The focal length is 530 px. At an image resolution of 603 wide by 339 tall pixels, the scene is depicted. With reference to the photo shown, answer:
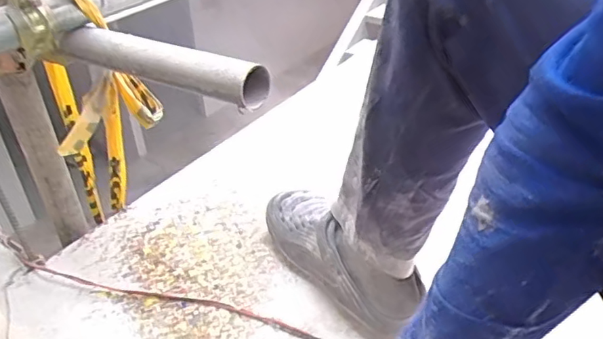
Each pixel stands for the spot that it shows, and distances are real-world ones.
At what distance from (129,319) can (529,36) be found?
1.902 feet

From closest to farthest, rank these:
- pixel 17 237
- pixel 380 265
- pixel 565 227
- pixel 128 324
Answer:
1. pixel 565 227
2. pixel 380 265
3. pixel 128 324
4. pixel 17 237

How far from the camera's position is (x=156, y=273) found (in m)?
0.762

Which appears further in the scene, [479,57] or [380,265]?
[380,265]

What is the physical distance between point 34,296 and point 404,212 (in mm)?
520

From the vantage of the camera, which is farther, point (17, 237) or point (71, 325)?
point (17, 237)

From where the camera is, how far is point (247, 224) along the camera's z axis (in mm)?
846

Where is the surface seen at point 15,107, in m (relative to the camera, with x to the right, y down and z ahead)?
(-0.379, -0.082, 0.700)

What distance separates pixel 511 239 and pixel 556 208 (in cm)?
3.3

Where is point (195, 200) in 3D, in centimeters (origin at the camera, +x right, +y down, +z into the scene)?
(-18.0, 5.3, 89.7)

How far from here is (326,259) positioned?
679 mm

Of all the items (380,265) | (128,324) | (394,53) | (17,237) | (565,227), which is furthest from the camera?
(17,237)

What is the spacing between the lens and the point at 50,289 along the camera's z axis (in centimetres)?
73.8

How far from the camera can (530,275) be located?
0.325 m

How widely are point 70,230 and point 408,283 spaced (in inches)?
21.08

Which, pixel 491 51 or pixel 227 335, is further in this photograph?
pixel 227 335

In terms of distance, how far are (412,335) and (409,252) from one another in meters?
0.224

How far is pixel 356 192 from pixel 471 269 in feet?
0.946

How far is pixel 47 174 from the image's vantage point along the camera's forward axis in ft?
2.527

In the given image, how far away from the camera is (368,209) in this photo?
588mm

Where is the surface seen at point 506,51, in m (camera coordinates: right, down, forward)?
(0.158, -0.092, 0.407)

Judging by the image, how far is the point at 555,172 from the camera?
0.303 meters

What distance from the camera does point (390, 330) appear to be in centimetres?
63.3
